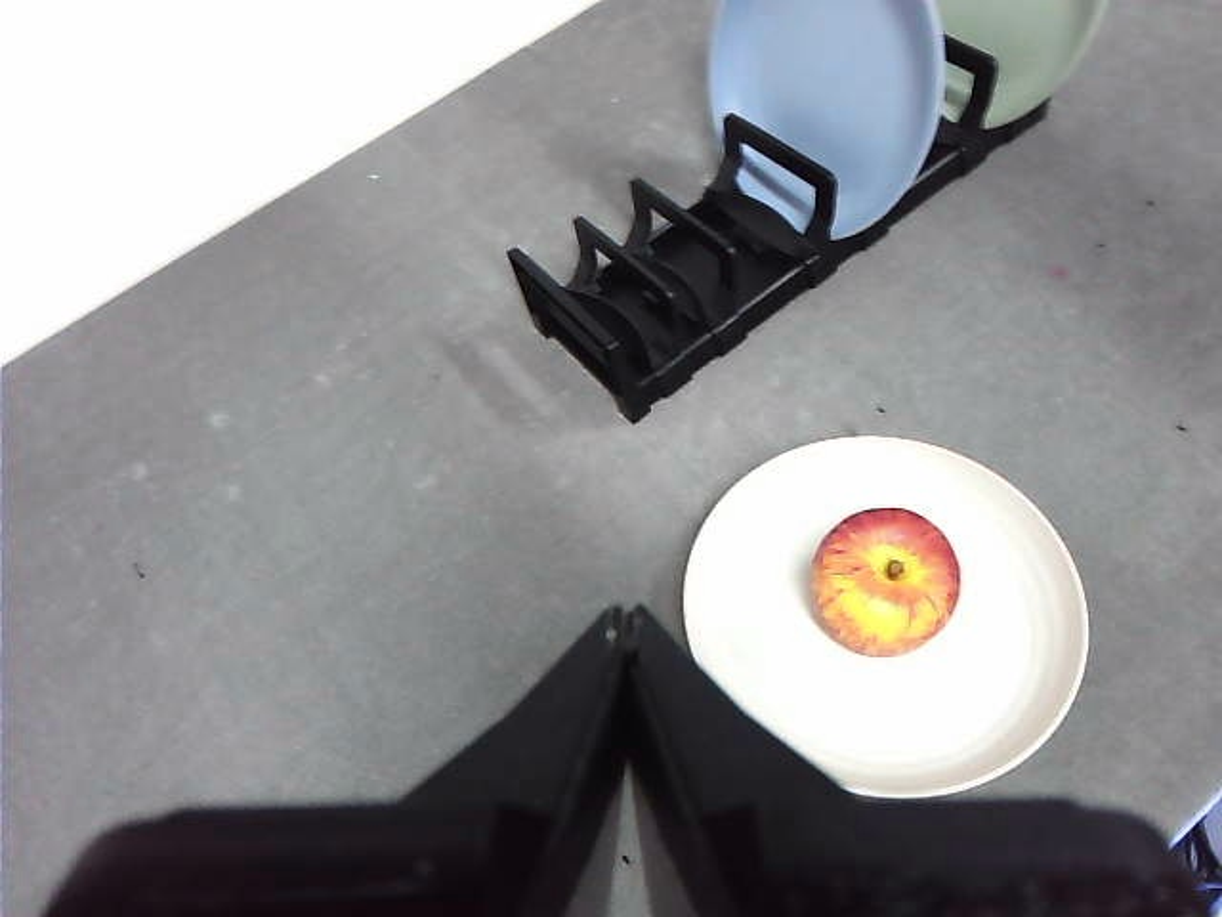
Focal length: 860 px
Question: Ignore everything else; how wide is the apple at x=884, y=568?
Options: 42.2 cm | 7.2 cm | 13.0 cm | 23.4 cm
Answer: 7.2 cm

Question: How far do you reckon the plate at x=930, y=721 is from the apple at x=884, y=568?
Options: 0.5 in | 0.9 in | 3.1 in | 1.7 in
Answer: 3.1 in

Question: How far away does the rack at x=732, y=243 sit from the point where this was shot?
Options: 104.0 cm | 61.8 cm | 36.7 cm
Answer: 61.8 cm

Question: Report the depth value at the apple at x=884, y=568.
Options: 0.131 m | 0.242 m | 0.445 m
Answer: 0.445 m

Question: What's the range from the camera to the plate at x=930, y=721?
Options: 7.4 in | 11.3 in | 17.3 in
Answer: 17.3 in

